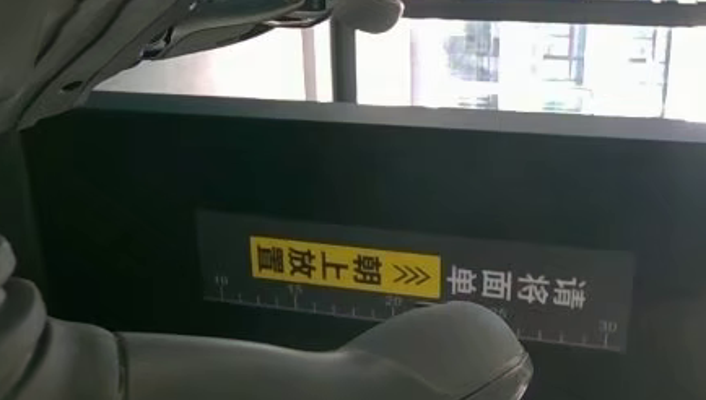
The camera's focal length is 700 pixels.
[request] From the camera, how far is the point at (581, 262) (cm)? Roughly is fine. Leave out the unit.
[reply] 28
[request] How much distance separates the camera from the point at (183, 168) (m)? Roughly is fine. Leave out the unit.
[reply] 0.32
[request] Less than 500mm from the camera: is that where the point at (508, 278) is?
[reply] Yes
